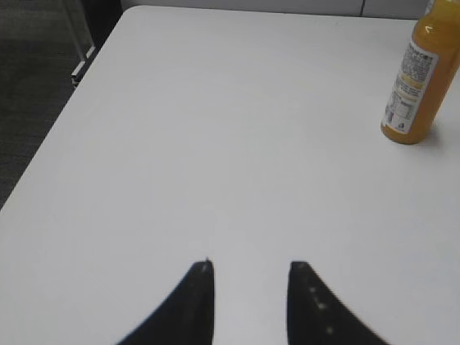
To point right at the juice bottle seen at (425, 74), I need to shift 0.177 metres to the right and 0.035 metres up.
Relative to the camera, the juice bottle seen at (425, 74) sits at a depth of 0.404 metres.
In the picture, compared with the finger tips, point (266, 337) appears lower.
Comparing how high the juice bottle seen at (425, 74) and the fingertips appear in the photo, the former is higher.
